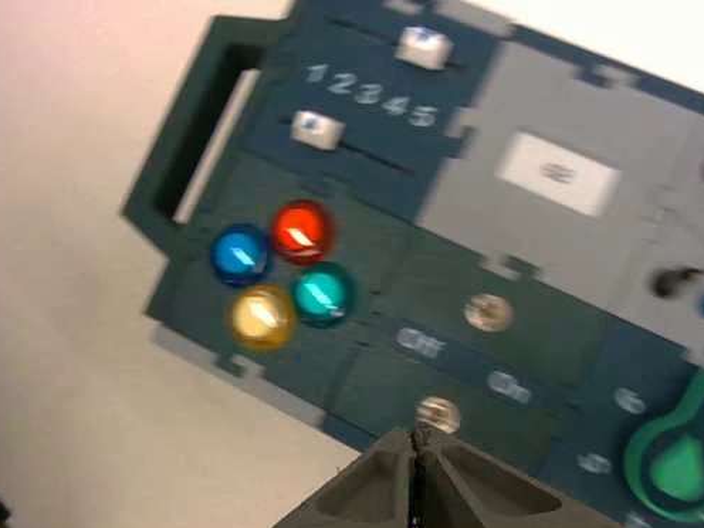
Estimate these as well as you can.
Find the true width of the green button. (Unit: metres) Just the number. 0.028
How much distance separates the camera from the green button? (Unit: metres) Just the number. 0.289
